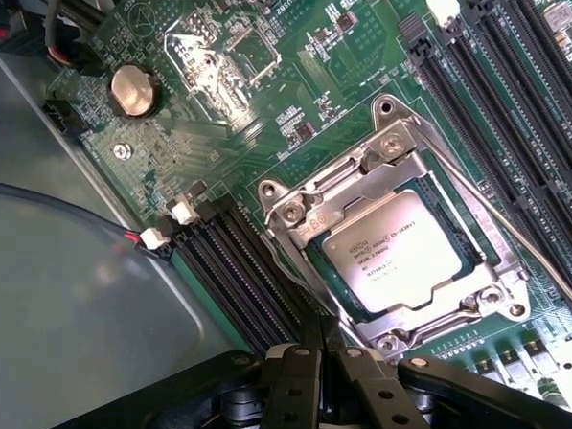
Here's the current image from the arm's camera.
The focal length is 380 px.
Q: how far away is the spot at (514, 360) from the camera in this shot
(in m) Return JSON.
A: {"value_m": 0.150}
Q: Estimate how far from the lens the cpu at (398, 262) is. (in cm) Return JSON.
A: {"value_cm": 14.6}
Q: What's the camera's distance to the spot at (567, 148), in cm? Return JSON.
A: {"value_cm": 12.5}
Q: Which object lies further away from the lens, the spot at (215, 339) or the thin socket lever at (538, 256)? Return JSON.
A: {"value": "spot at (215, 339)"}
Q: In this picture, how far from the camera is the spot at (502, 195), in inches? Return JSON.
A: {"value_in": 5.3}
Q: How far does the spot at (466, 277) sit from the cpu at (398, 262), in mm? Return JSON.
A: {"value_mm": 26}
